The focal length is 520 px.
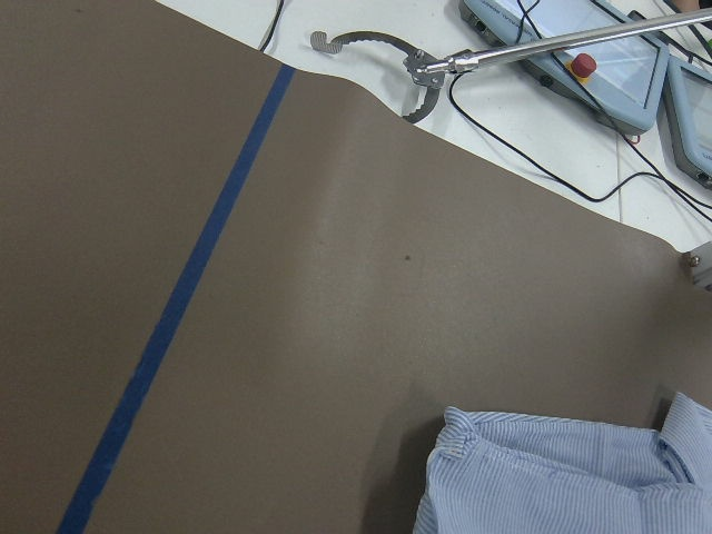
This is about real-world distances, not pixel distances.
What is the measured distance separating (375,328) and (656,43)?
72.6 centimetres

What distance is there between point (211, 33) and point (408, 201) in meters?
0.183

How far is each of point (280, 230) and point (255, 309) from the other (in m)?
0.055

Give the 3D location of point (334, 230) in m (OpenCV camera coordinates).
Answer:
(-0.014, -0.025, 0.330)

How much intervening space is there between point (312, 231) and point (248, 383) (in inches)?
4.05

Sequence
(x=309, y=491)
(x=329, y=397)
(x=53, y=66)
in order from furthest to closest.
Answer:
1. (x=53, y=66)
2. (x=329, y=397)
3. (x=309, y=491)

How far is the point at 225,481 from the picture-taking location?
0.246 m

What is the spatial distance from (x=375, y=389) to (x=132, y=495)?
13.2 cm

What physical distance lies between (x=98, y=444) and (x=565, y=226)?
35.2cm

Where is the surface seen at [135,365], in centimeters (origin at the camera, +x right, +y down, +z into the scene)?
(-10.9, 4.7, 25.4)

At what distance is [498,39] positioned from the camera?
0.649 m

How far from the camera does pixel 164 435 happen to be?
245 millimetres

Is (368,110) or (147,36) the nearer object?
(147,36)

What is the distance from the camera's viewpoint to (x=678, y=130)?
0.709 meters

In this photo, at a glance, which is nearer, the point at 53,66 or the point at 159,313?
the point at 159,313

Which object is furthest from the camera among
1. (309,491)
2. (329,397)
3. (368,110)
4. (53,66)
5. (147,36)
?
(368,110)

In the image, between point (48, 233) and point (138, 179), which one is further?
point (138, 179)

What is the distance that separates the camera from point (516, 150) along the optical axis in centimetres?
59.5

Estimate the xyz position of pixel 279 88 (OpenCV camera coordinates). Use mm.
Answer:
(-54, -128, 365)

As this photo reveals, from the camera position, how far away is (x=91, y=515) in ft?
0.727

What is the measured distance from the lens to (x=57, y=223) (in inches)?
10.62

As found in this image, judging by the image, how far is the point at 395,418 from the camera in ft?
0.955

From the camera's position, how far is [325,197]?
0.338 meters
